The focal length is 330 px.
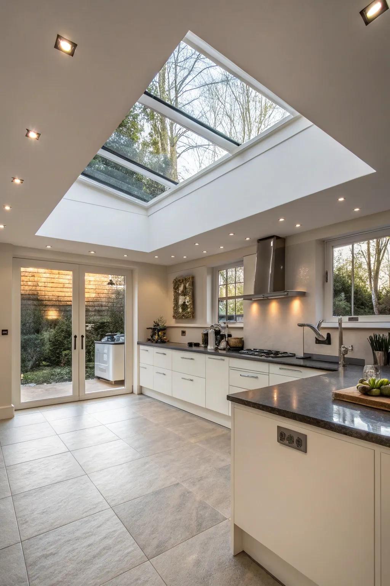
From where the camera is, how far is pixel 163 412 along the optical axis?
14.6ft

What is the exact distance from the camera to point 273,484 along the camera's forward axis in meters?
1.56

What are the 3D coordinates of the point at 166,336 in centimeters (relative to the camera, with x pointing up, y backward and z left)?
(-78, -592, 51)

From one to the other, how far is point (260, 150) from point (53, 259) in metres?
3.43

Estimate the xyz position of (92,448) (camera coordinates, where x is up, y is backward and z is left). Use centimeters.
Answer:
(-154, -326, 102)

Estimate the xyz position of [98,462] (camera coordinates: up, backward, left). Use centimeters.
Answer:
(-152, -294, 86)

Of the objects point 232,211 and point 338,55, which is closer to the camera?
point 338,55

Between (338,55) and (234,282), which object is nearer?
(338,55)

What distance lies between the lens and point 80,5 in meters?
1.10

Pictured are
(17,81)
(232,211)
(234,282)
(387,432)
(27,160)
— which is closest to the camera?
(387,432)

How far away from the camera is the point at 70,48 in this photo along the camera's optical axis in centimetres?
129

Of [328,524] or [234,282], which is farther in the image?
[234,282]

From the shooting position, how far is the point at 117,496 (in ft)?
7.88

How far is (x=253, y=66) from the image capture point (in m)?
1.36

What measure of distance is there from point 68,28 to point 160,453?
315 centimetres

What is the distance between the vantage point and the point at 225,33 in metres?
1.20

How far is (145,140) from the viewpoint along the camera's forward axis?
11.1ft

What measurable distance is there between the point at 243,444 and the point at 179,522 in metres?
0.83

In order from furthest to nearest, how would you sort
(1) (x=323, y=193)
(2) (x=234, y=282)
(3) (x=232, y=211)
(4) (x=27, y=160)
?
(2) (x=234, y=282) → (3) (x=232, y=211) → (1) (x=323, y=193) → (4) (x=27, y=160)

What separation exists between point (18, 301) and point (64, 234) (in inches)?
53.2

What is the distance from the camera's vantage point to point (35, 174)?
232cm

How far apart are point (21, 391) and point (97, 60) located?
456 cm

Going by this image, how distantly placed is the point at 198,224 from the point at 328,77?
243 centimetres
